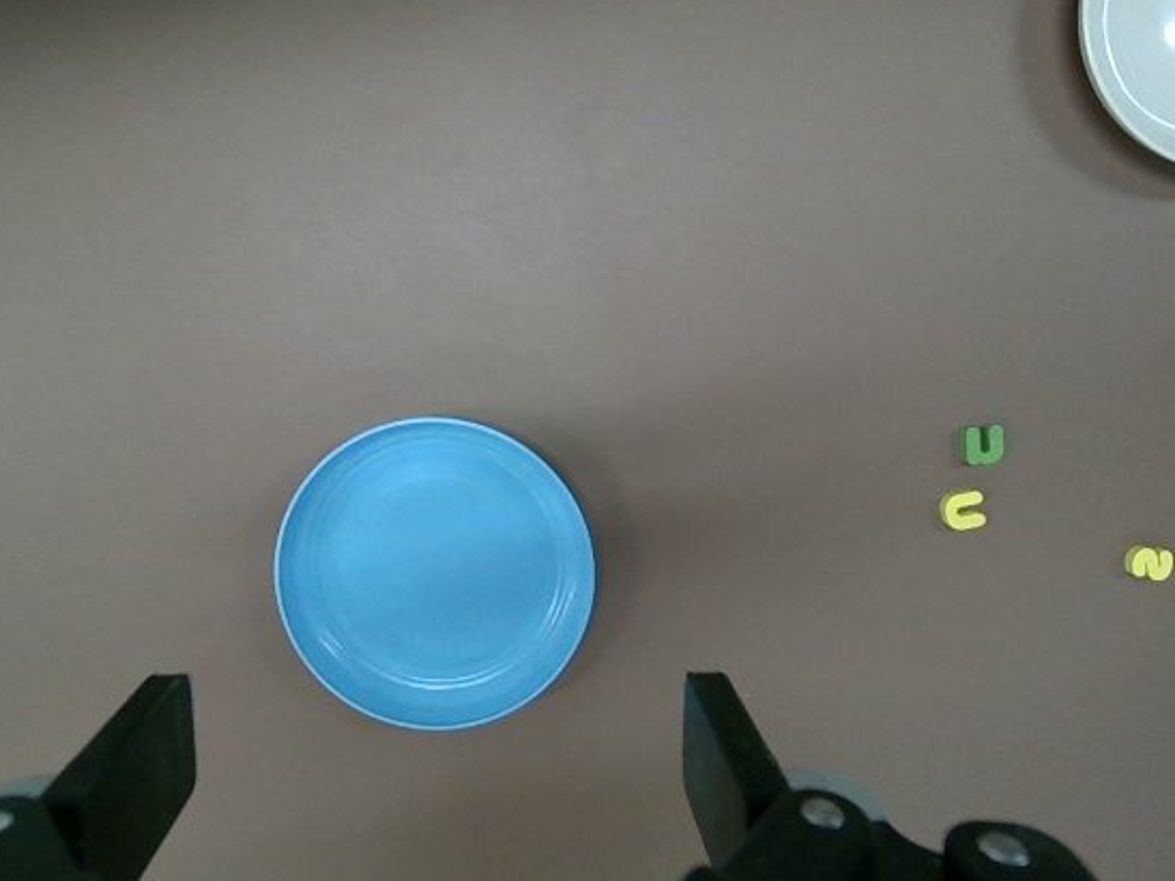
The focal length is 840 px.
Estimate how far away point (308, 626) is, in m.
0.527
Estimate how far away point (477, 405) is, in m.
0.529
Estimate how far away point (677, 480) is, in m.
0.530
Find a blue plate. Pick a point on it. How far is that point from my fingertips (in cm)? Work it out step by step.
Where the fingertips would meet: at (442, 689), depth ≈ 16.4 cm
Blue plate: at (432, 570), depth ≈ 53.2 cm
Forward = object depth - fingertip depth = 53.2 - 16.4 = 36.8 cm
Right of the fingertips ≈ -2.9 cm
Down from the fingertips ≈ 6.3 cm
Distance = sqrt(forward^2 + right^2 + down^2) = sqrt(36.8^2 + (-2.9)^2 + 6.3^2) = 37.4 cm
